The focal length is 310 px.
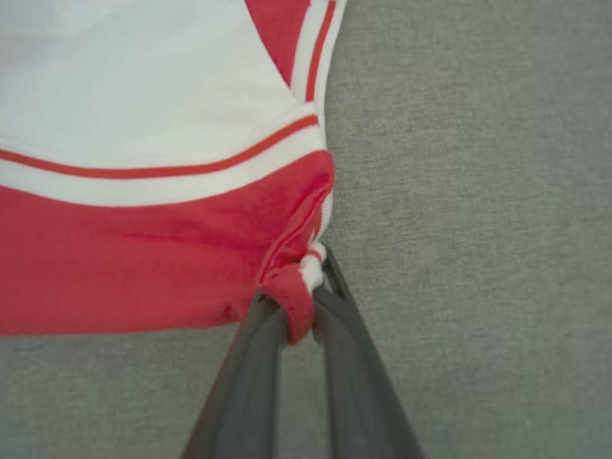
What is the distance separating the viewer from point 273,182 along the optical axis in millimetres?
120

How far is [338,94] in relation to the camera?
136 millimetres

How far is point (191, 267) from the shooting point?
119mm

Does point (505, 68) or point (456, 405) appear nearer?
point (456, 405)

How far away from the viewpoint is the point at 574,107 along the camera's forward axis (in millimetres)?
143

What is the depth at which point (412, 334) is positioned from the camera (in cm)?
12.3

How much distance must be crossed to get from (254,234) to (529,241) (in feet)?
0.37

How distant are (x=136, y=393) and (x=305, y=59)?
0.15 metres

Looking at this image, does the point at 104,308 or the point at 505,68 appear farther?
the point at 505,68

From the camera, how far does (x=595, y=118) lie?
0.14 m

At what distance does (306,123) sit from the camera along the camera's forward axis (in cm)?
12.2

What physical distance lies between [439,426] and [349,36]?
166 mm

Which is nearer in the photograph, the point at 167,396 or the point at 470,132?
the point at 167,396

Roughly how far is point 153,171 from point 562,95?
0.18 m

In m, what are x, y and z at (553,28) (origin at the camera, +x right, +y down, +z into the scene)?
(0.119, -0.097, 0.150)

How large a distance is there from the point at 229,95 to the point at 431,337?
4.88 inches

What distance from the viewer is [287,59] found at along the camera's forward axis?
12.9 centimetres

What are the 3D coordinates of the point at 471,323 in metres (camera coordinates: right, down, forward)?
(0.064, 0.037, 0.125)

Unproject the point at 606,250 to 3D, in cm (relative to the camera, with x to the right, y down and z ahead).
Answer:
(12.6, 0.9, 13.3)

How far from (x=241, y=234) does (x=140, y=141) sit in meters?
0.06

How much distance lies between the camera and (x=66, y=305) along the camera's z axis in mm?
115
